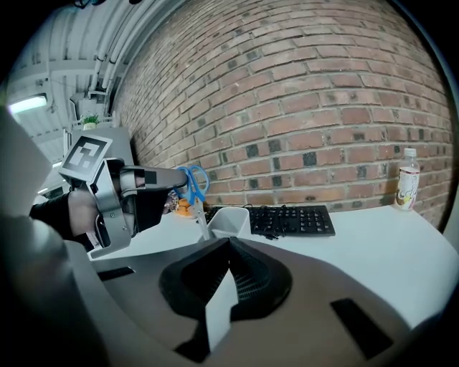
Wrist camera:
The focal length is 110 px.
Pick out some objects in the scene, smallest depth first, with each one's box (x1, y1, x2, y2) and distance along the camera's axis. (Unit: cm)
black keyboard: [205, 206, 336, 237]; 23.1 cm
orange toy: [176, 199, 193, 219]; 47.4 cm

